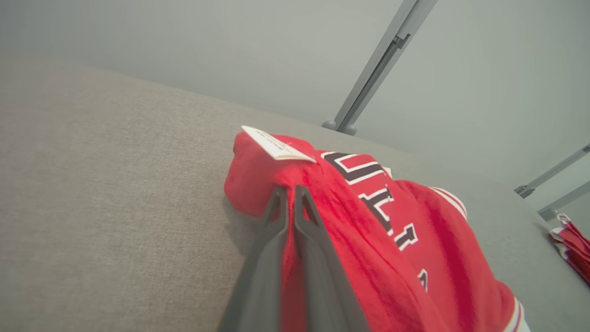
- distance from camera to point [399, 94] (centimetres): 63.1
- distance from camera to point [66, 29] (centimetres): 41.4
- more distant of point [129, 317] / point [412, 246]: point [412, 246]
